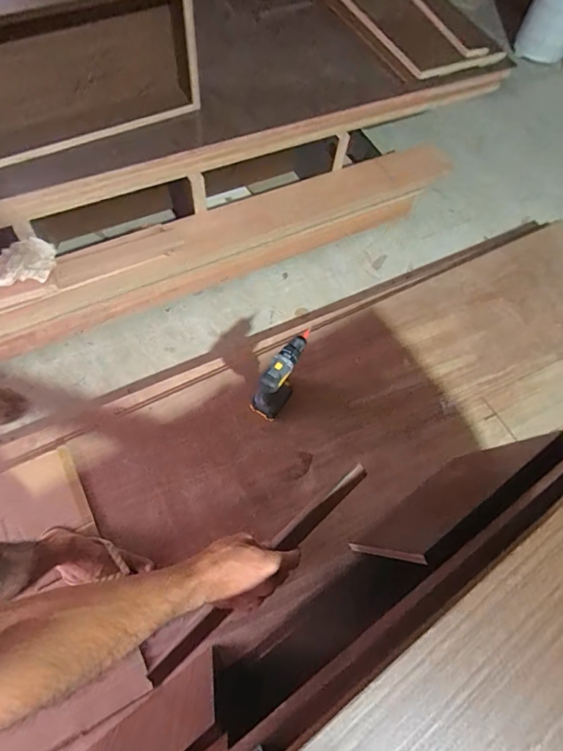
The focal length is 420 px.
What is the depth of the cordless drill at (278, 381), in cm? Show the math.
Edge pixels: (303, 331), (271, 420)
Physical size: about 24.6 cm
Apparent size = sqrt((303 - 271)^2 + (420 - 331)^2) = 95 px
Distance = focal length * physical size / apparent size = 420 * 24.6 / 95 = 108.8 cm
